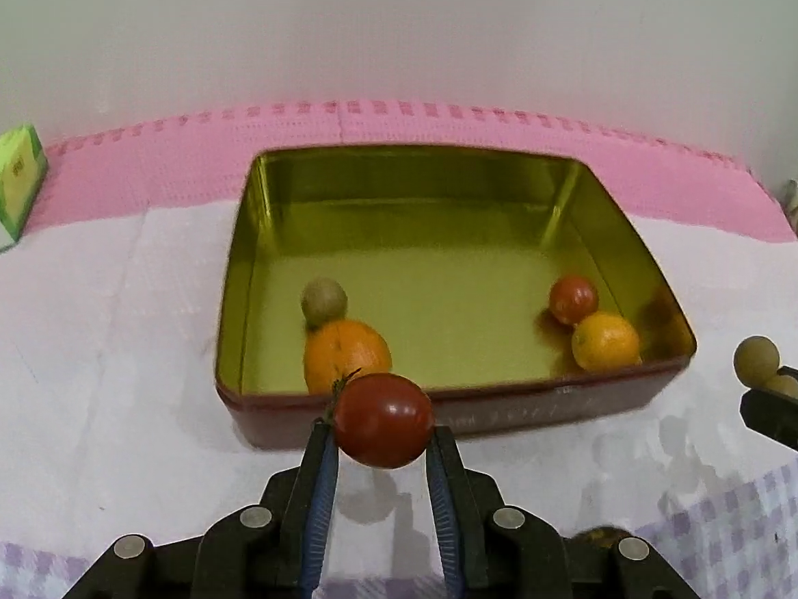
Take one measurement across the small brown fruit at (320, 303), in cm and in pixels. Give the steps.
Real span ≈ 2.4 cm
Edges: (301, 308), (347, 297)
Apparent span = √((347 - 301)² + (308 - 297)²) = 47 px
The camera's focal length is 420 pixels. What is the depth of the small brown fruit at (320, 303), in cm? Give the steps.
Depth = focal length · real span / apparent span = 420 · 2.4 / 47 = 21.4 cm
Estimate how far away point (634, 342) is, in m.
0.200
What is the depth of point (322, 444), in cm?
10.7
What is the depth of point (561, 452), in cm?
19.4
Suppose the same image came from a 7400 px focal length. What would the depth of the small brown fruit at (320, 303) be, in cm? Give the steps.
Depth = focal length · real span / apparent span = 7400 · 2.4 / 47 = 377.9 cm
